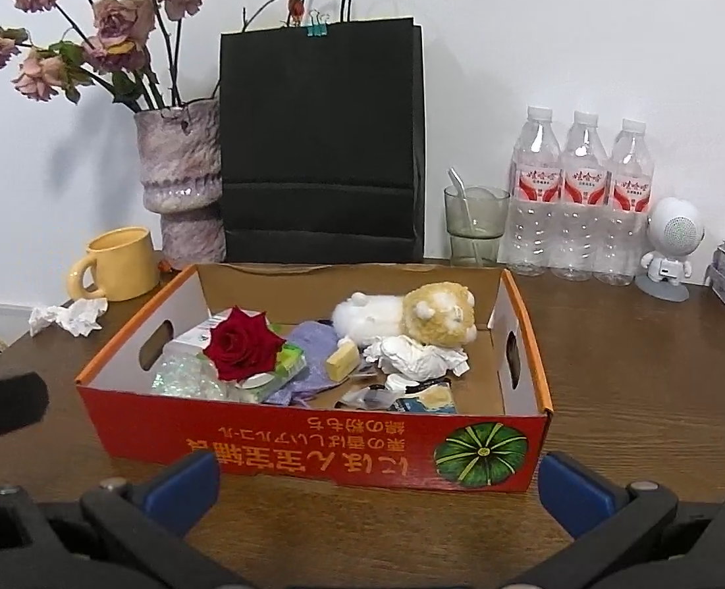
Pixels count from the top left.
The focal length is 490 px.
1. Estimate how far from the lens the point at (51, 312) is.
approx. 53.9 cm
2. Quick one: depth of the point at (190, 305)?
approx. 49.3 cm
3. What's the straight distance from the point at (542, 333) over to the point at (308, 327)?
approx. 24.6 cm
